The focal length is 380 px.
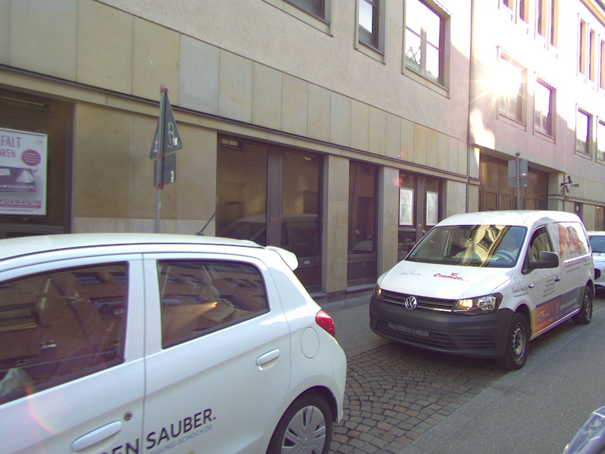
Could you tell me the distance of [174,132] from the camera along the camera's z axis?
512cm

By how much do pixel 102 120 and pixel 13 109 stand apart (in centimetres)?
84

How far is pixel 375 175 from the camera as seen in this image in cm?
865

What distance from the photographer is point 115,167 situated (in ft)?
15.1

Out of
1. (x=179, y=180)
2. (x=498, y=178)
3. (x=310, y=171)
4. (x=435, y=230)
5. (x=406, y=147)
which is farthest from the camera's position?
(x=498, y=178)

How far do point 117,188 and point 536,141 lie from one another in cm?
1487

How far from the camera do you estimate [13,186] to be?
403 cm

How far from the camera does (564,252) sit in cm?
547

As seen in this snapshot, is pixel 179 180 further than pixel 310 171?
No

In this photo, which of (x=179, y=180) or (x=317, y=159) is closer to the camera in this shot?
(x=179, y=180)

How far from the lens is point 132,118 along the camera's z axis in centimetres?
472

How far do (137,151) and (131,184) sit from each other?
1.37ft

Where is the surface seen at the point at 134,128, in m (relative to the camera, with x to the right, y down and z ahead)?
(-2.10, -1.19, 4.75)

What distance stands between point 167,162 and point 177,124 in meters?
0.60

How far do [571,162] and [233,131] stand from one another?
17449 millimetres

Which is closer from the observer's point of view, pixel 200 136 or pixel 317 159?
pixel 200 136

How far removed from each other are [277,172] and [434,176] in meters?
5.45

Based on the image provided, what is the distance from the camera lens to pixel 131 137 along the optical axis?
187 inches

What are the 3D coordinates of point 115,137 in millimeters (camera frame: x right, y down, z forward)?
(-2272, -1045, 4606)

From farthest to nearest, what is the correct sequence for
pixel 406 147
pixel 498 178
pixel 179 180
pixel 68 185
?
1. pixel 498 178
2. pixel 406 147
3. pixel 179 180
4. pixel 68 185

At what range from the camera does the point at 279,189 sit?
258 inches

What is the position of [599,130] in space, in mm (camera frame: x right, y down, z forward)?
(15037, -4720, 19507)

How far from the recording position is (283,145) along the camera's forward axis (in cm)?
661
